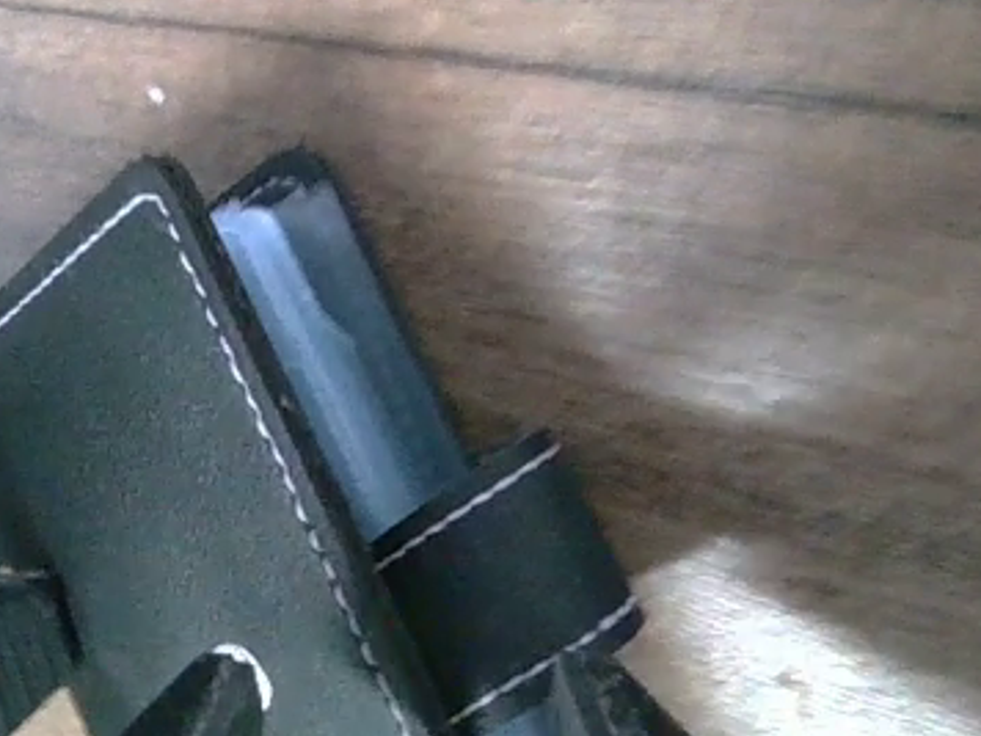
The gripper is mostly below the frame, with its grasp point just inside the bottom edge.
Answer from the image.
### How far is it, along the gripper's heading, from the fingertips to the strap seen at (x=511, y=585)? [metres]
About 0.014 m

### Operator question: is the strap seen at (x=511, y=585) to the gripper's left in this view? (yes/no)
No

